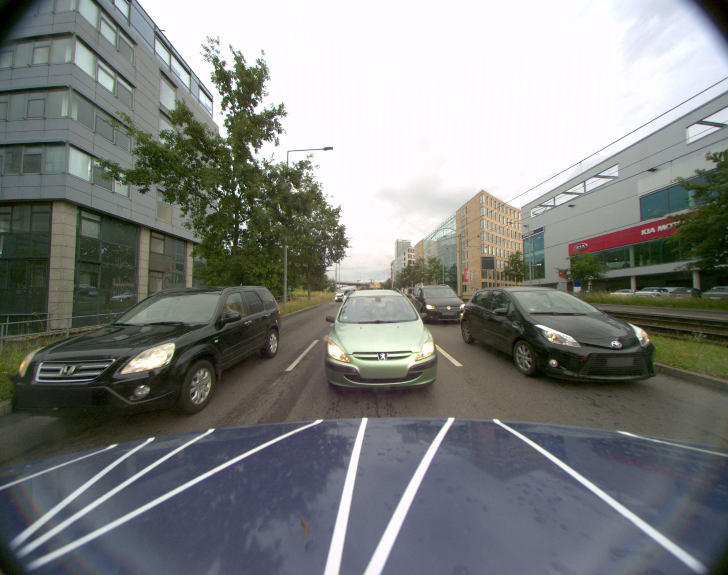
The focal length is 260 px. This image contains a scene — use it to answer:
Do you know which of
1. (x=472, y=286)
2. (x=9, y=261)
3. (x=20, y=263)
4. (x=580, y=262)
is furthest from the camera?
(x=472, y=286)

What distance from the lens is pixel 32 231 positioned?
17252 mm

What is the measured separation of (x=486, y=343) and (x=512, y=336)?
108 cm

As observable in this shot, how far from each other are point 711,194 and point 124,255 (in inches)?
1643

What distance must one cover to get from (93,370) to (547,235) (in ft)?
192

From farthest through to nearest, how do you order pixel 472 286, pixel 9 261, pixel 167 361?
pixel 472 286, pixel 9 261, pixel 167 361

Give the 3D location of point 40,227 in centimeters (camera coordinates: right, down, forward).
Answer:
(-2241, -435, 1764)

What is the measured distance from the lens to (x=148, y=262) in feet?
68.0

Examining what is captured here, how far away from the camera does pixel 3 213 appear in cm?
1546

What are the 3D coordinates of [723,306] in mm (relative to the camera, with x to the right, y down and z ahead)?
(24464, 1125, 17440)

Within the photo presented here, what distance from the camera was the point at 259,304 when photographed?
5608 millimetres

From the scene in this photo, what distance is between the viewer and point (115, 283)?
719 inches

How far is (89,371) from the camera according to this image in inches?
104

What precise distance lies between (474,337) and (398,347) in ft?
10.4

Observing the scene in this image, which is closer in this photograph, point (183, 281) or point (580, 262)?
point (183, 281)

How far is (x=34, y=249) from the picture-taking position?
1530cm

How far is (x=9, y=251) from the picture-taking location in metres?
15.4

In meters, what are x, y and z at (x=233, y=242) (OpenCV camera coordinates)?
(-7.27, -2.62, 14.06)

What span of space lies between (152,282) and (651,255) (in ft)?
177

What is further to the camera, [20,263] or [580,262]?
[580,262]

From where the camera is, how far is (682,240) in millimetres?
17268

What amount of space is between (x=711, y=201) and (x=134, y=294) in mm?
42038

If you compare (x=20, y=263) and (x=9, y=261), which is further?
(x=20, y=263)
